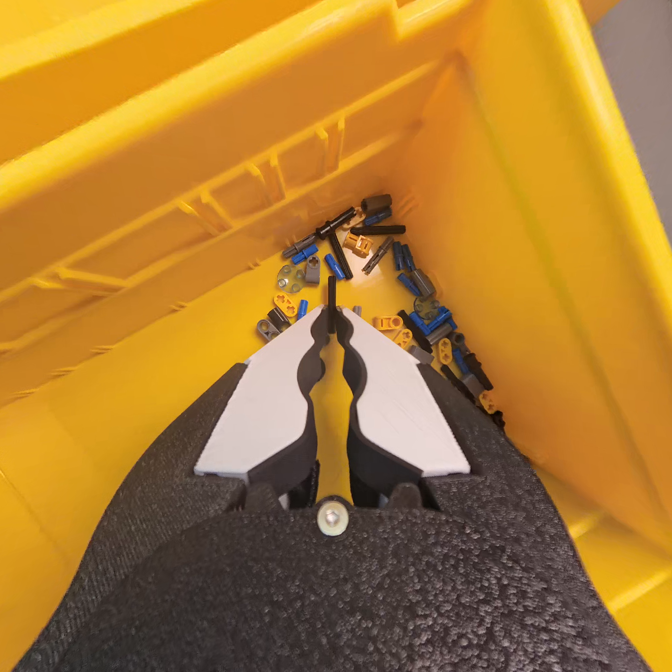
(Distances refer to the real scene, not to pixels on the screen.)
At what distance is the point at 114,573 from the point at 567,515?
7.25 inches

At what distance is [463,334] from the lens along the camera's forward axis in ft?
0.538

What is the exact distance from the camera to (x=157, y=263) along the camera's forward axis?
0.104m

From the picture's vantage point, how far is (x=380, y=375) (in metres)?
0.090

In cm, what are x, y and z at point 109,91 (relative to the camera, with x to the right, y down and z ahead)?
(-5.2, -5.6, 6.4)

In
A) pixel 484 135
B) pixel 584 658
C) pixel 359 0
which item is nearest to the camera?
pixel 584 658

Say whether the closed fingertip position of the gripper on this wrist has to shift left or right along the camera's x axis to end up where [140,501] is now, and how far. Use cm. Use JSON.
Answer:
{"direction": "left", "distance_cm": 4.0}

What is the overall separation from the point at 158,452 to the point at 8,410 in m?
0.156

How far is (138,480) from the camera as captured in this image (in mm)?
61

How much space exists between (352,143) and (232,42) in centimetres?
4.5

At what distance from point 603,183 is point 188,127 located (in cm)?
9.9

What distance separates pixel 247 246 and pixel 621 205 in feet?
0.413

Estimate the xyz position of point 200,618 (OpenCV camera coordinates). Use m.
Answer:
(-0.019, 0.040, 0.040)

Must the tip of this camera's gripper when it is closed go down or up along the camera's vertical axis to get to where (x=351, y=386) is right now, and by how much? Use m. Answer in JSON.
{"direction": "down", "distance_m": 0.034}

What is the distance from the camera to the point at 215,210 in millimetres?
91

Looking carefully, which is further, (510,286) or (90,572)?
(510,286)

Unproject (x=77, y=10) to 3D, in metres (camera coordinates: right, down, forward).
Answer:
(-0.126, -0.158, 0.137)

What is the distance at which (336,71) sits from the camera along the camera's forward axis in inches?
2.65

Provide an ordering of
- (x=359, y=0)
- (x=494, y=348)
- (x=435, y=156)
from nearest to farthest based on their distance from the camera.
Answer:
(x=359, y=0) → (x=435, y=156) → (x=494, y=348)

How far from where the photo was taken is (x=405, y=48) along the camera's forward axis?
7.2 centimetres

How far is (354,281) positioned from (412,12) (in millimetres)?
106

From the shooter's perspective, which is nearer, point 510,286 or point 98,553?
point 98,553

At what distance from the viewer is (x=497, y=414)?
172 mm

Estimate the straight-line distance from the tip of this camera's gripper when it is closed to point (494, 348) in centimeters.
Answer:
8.4

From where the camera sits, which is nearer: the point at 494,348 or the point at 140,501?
the point at 140,501

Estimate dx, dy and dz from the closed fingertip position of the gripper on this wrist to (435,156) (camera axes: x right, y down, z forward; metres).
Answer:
(0.040, -0.057, -0.040)

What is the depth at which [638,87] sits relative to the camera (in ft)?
0.558
